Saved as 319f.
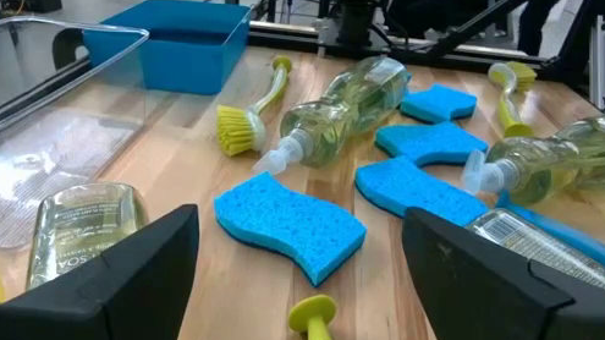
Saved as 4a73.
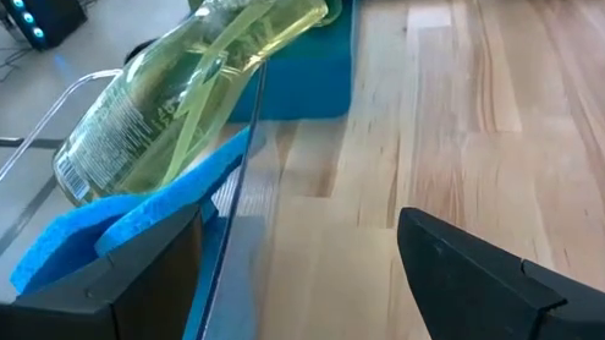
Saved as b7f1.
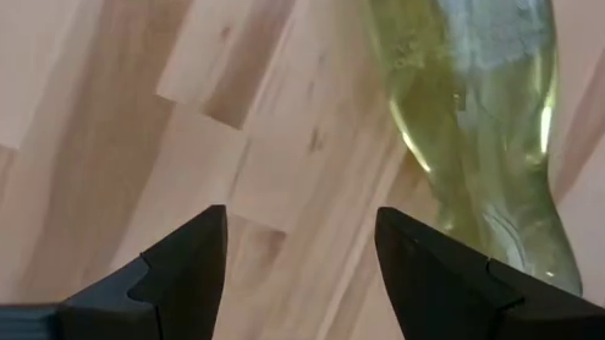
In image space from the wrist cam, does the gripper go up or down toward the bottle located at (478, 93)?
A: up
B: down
A: up
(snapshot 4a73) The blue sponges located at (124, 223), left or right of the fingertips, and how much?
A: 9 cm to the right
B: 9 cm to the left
B: 9 cm to the left
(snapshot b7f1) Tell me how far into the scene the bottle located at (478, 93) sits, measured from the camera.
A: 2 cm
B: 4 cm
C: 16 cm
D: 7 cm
C: 16 cm
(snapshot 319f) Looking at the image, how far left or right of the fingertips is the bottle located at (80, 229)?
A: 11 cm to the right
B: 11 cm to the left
B: 11 cm to the left
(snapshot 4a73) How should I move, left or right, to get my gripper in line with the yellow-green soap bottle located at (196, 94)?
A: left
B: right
A: left
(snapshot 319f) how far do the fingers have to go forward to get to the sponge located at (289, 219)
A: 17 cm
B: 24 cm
A: 17 cm
